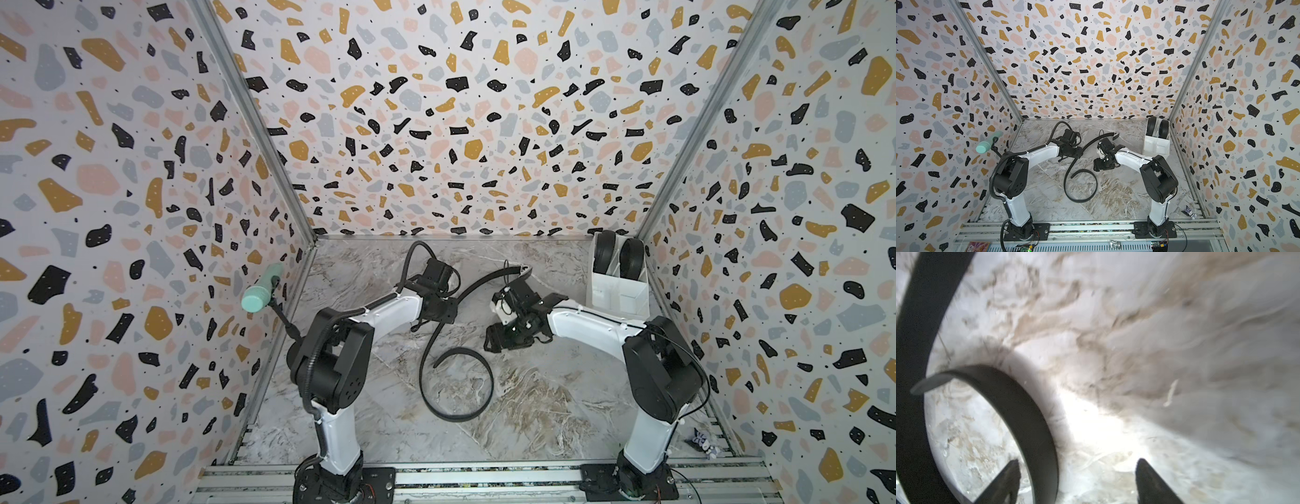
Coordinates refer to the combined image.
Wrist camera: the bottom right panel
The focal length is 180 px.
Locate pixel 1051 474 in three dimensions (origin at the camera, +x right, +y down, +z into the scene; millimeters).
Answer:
(-39, 73, 142)

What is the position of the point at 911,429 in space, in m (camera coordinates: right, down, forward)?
(-0.218, 0.057, 0.183)

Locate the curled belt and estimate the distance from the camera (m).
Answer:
(1031, 420), 0.134 m

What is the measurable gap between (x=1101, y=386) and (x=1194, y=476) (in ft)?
0.267

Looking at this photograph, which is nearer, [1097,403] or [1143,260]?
[1143,260]

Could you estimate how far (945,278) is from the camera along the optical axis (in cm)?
13.6

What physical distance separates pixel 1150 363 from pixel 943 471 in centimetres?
26.5

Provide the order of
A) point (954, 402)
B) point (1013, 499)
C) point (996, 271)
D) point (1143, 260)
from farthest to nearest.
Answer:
point (954, 402) → point (996, 271) → point (1143, 260) → point (1013, 499)

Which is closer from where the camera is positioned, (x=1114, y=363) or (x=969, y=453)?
(x=1114, y=363)

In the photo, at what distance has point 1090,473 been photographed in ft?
0.477

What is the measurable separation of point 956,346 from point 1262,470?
0.815 feet

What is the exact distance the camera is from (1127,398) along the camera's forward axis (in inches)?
4.94

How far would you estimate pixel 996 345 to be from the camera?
0.471ft

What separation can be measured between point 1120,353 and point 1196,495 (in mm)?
101

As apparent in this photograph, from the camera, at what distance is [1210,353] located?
109mm

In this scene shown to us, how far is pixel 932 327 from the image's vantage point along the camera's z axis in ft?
0.507

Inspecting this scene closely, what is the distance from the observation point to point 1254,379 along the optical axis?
10.7cm

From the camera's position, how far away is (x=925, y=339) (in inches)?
6.20
